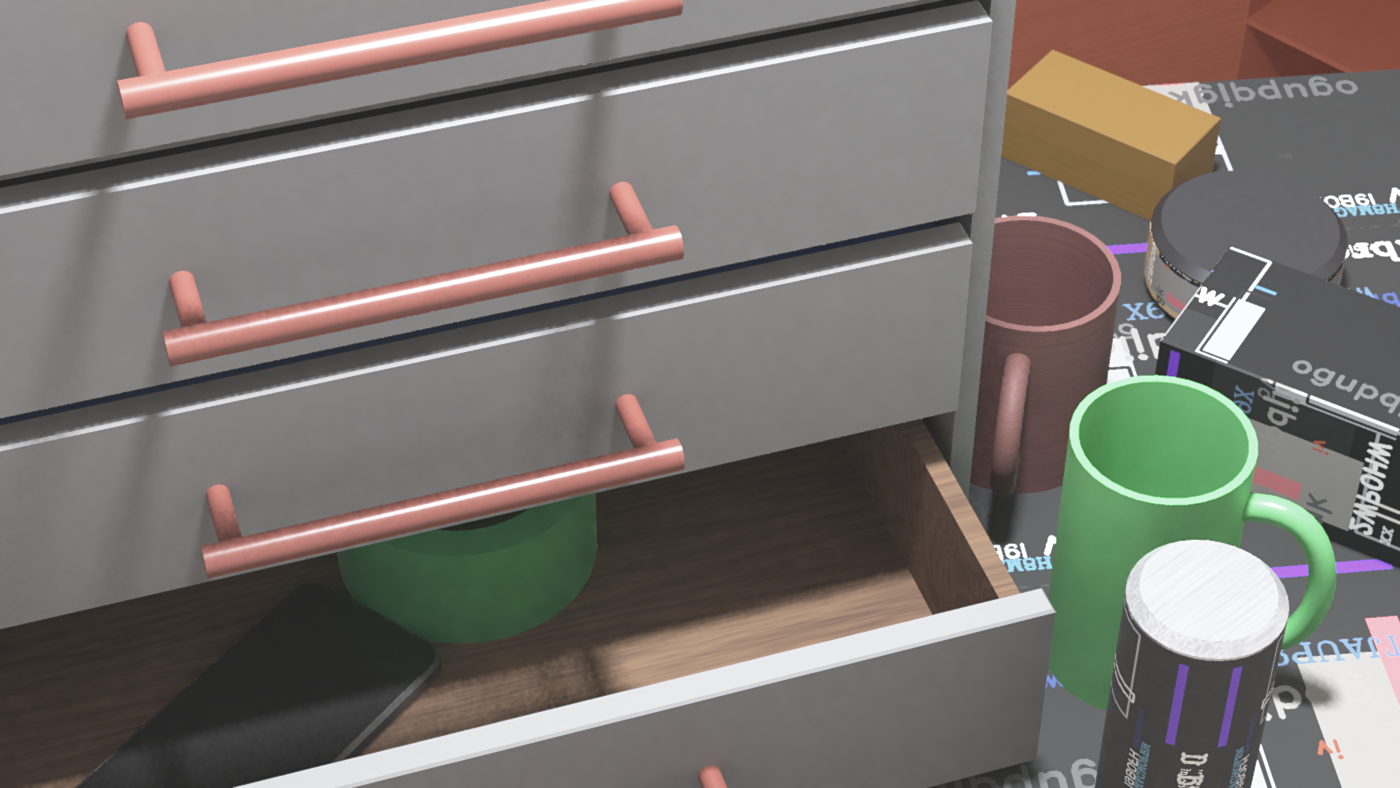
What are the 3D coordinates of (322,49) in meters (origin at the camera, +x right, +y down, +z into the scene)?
(-0.106, -0.097, 0.764)

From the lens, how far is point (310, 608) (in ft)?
3.393

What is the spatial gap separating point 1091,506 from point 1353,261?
0.312 meters

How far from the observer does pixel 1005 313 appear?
1132mm

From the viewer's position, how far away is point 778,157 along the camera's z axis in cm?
88.6

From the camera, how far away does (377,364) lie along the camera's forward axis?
2.926 ft

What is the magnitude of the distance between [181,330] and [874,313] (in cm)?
25.3

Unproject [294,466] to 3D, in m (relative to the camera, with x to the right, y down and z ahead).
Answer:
(-0.136, 0.024, 0.908)

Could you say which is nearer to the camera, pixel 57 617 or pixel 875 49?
pixel 875 49

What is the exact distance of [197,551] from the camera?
919 millimetres

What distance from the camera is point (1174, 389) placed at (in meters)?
0.993

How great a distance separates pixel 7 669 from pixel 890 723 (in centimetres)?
33.6

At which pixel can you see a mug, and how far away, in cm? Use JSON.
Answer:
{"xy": [1123, 525], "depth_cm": 95.8}

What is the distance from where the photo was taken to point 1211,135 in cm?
123.2

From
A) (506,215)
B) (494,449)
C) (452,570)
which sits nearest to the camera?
(506,215)

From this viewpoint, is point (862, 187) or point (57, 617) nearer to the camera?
point (862, 187)

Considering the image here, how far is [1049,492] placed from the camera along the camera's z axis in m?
1.109

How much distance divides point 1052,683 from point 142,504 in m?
0.354
